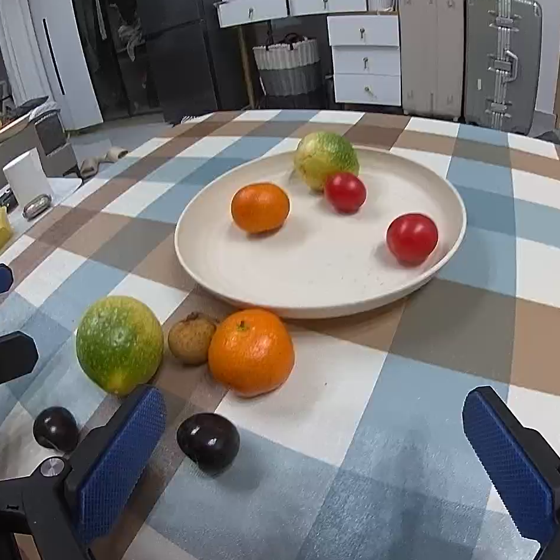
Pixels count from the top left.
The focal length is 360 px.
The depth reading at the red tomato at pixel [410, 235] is 205 millimetres.
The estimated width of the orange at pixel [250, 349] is 38 millimetres.
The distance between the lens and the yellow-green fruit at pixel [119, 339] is 149 millimetres.
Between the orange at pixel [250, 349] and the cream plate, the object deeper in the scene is the cream plate.
